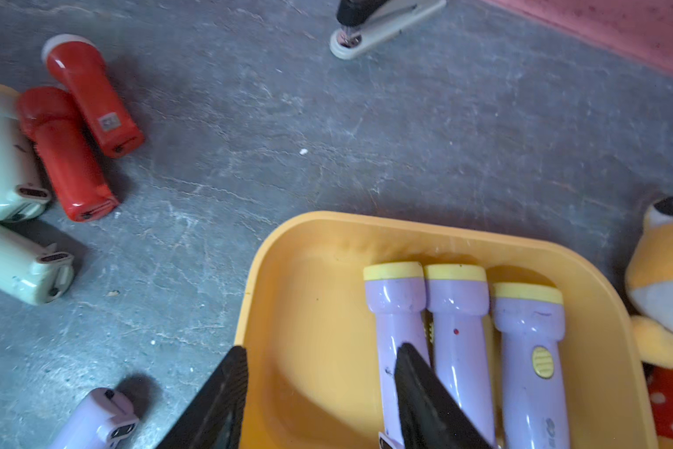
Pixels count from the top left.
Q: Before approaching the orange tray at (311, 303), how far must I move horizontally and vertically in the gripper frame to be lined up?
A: Left 0.6 cm / down 9.7 cm.
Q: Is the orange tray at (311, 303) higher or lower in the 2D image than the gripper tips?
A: Higher.
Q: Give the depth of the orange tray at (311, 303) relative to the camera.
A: ~24.8 cm.
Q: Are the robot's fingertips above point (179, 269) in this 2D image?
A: No.
